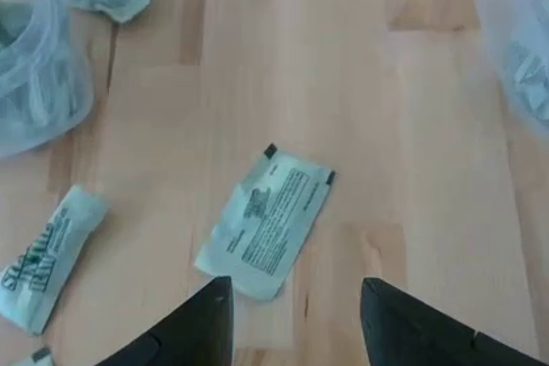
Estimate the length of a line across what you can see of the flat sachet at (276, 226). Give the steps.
Physical size ≈ 3.5 cm
Edges: (229, 199), (304, 242)
Size in pixels = √((304 − 229)² + (242 − 199)²) = 86 px
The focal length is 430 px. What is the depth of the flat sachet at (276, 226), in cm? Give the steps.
Depth = focal length × physical size ÷ size in pixels = 430 × 3.5 ÷ 86 = 17.5 cm
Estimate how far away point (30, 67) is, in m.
0.146
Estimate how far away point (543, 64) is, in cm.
14.1
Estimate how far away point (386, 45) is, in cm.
19.2
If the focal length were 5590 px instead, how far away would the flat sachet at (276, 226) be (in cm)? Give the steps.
Depth = focal length × physical size ÷ size in pixels = 5590 × 3.5 ÷ 86 = 227.5 cm
